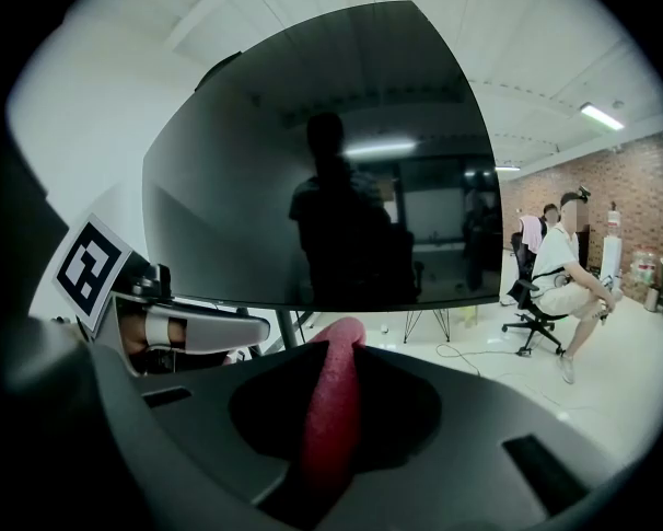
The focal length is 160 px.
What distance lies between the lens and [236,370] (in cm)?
6.1

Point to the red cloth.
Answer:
(333, 407)

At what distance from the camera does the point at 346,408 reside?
7.6 cm

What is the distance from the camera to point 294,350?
0.289 ft

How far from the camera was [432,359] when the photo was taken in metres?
1.162

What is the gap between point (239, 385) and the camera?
52 millimetres
